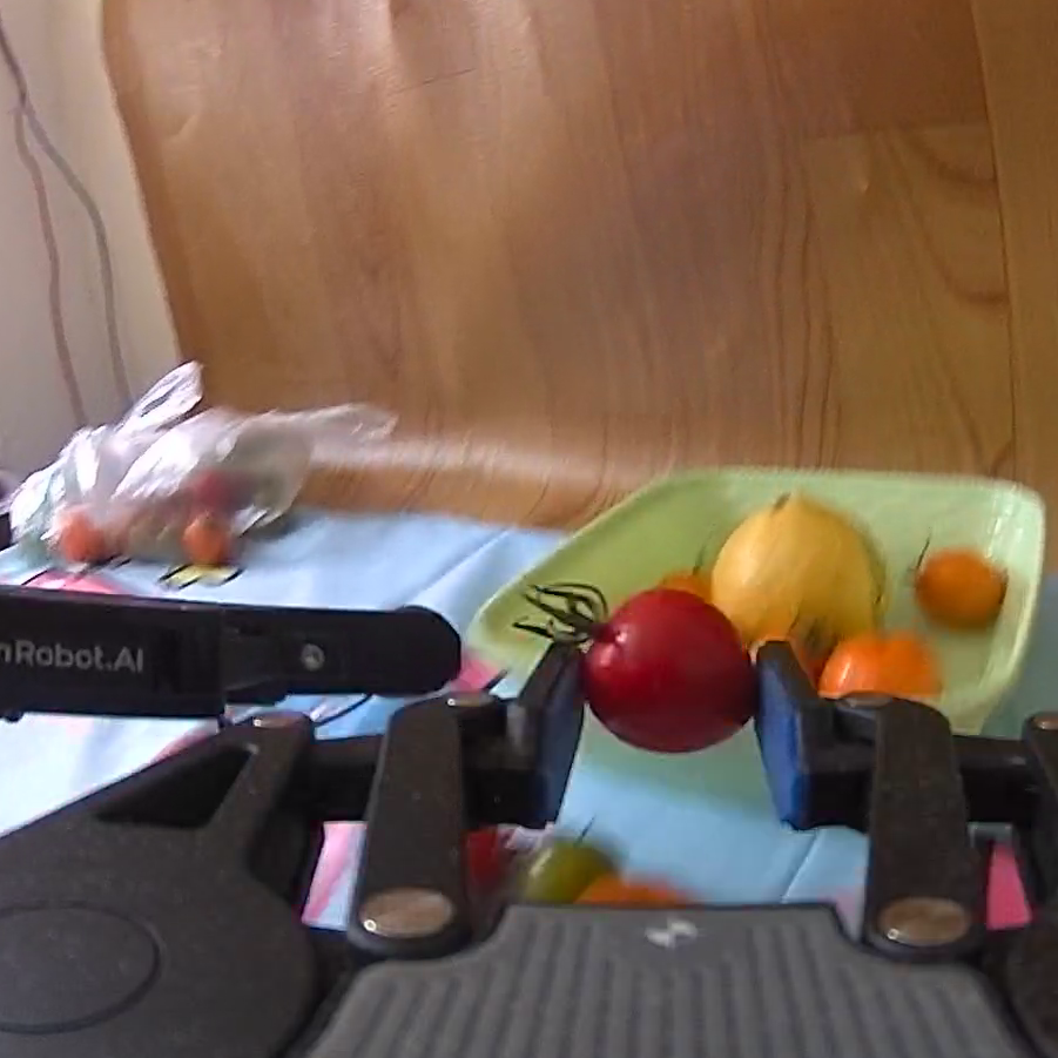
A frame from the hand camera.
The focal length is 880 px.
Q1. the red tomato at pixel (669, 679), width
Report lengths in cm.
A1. For the red tomato at pixel (669, 679), the width is 2.6 cm.

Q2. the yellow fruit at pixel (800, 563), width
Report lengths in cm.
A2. For the yellow fruit at pixel (800, 563), the width is 6.1 cm.

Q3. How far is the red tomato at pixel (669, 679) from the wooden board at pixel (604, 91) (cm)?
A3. The real-world distance between the red tomato at pixel (669, 679) and the wooden board at pixel (604, 91) is approximately 34.9 cm.

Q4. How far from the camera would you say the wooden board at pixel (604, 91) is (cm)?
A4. Measured from the camera, the wooden board at pixel (604, 91) is 40.8 cm away.

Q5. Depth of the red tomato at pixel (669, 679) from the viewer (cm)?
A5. From the lens, the red tomato at pixel (669, 679) is about 13.5 cm away.

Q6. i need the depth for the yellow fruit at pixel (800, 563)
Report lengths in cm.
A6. Seen from the camera, the yellow fruit at pixel (800, 563) lies at a depth of 29.7 cm.

